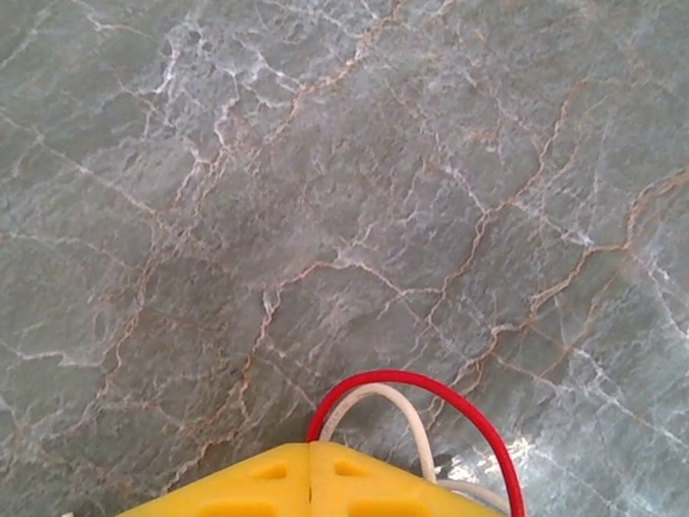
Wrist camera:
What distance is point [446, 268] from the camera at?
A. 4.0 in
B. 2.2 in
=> A
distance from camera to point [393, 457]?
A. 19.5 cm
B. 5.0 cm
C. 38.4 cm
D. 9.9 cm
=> D
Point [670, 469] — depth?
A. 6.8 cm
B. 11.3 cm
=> B
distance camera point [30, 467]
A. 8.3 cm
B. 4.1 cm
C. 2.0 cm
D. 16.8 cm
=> A
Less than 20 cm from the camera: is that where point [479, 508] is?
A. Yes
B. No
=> A
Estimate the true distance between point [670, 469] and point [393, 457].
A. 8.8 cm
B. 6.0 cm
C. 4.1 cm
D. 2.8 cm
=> B
